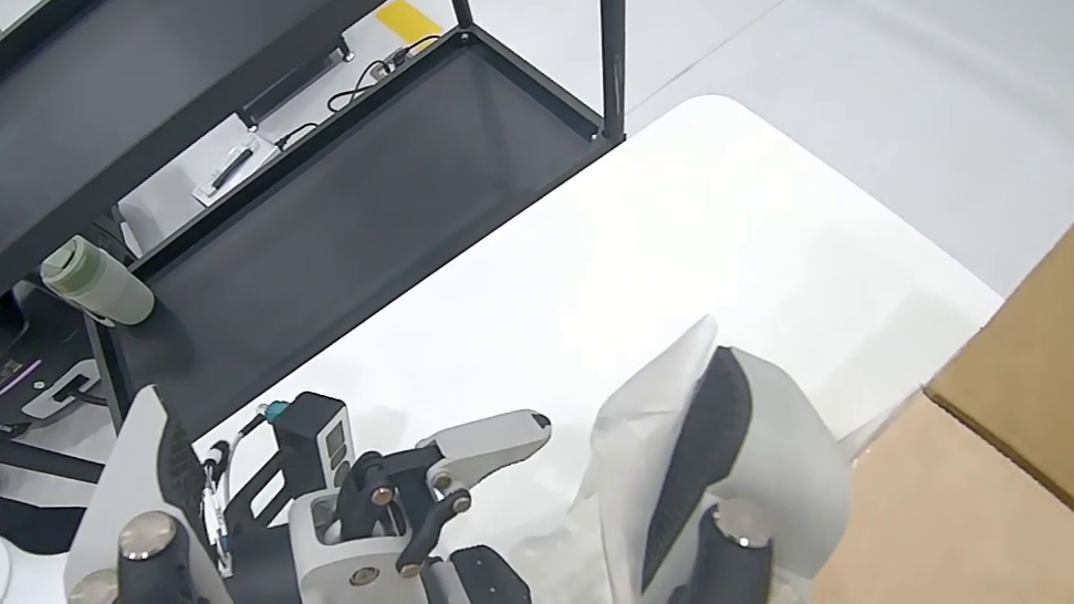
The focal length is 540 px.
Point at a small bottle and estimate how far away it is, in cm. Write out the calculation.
Position in the image: (95, 280)
Edge pixels: (81, 310), (116, 259)
Span in the image = √((116 − 81)² + (310 − 259)²) = 62 px
Real span ≈ 8.1 cm
Depth = focal length × real span ÷ span in the image = 540 × 8.1 ÷ 62 = 70.5 cm
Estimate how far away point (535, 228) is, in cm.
43.4
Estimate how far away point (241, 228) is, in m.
0.798
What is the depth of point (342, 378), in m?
0.426
